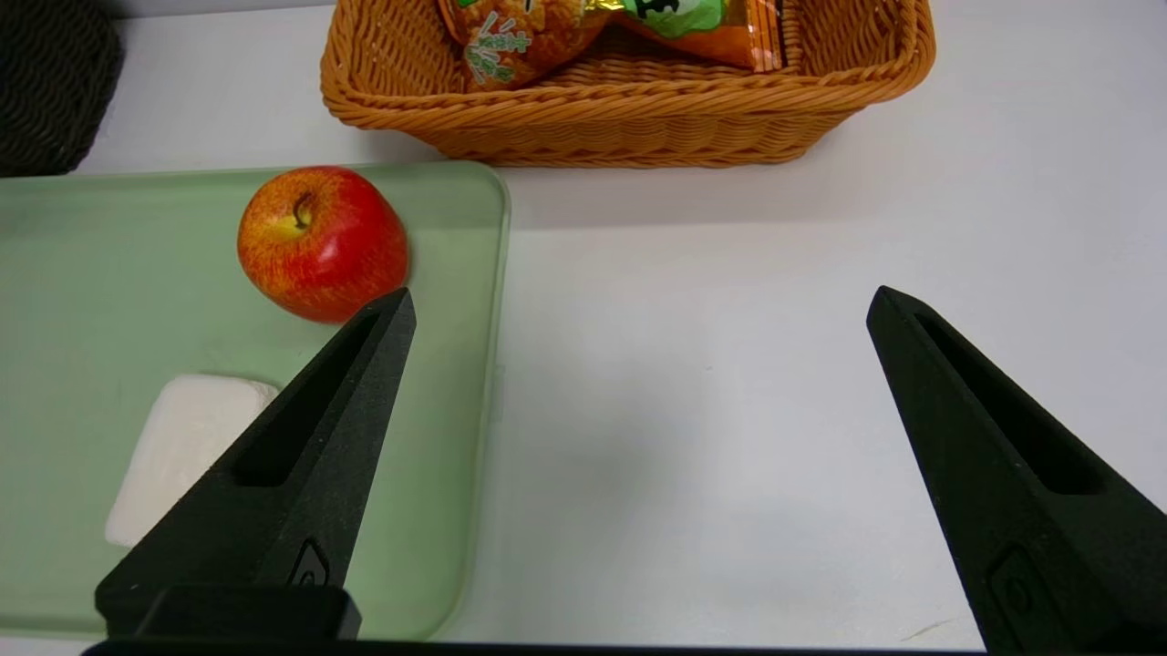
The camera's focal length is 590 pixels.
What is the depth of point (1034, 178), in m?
0.33
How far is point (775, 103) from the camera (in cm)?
26.1
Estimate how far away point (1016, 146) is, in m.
0.34
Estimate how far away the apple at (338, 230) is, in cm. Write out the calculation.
Real span ≈ 7.3 cm
Edge pixels: (254, 284), (386, 201)
Span in pixels = √((386 − 254)² + (284 − 201)²) = 156 px
Distance from the camera = focal length × real span ÷ span in pixels = 590 × 7.3 ÷ 156 = 27.6 cm
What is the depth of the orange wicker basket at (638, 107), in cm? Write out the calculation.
Real span ≈ 27.7 cm
Edge pixels: (322, 83), (916, 83)
Span in pixels = 916 − 322 = 594 px
Distance from the camera = focal length × real span ÷ span in pixels = 590 × 27.7 ÷ 594 = 27.5 cm
